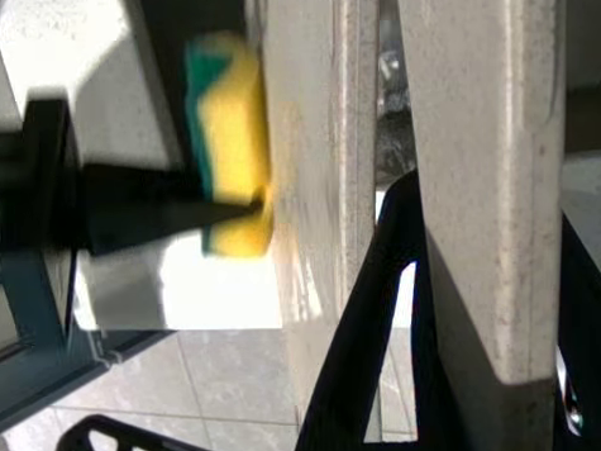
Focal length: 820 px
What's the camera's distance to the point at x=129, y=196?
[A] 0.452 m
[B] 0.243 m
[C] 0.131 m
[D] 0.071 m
A
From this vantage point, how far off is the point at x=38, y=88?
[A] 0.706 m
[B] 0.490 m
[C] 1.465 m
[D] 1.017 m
A
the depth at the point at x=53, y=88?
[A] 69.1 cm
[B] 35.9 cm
A
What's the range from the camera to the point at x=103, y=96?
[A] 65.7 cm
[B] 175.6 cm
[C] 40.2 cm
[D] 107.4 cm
A
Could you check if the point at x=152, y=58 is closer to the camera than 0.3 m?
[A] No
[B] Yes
A
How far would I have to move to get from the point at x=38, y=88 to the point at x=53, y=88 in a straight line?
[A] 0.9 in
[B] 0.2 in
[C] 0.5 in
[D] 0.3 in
A
